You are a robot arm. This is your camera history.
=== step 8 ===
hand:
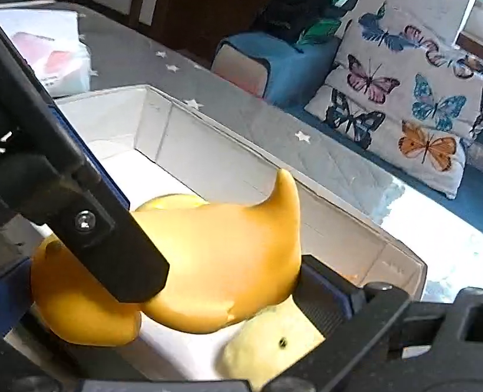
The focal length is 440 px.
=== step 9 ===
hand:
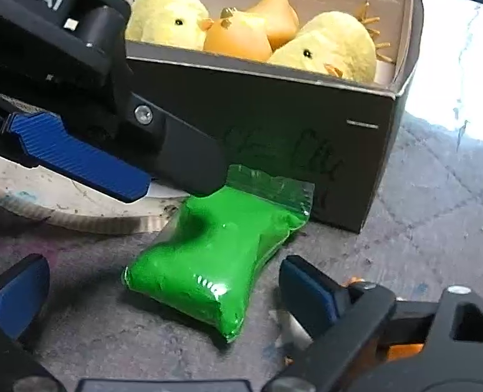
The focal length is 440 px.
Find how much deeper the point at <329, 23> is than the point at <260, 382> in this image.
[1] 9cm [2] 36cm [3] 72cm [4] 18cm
[1] 9cm
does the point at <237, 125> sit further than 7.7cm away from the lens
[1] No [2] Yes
[2] Yes
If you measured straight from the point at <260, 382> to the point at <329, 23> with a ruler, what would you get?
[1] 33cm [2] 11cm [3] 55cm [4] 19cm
[4] 19cm
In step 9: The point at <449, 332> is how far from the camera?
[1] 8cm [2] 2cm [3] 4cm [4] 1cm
[1] 8cm
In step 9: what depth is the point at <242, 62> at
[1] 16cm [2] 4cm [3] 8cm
[1] 16cm
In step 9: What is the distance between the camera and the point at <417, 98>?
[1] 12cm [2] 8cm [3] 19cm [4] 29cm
[4] 29cm
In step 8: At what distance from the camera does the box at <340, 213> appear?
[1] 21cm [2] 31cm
[2] 31cm
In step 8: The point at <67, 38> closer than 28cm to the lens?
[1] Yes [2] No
[2] No
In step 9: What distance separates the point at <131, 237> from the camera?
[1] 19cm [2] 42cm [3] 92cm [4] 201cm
[1] 19cm
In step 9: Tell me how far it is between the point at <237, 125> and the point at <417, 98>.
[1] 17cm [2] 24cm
[1] 17cm
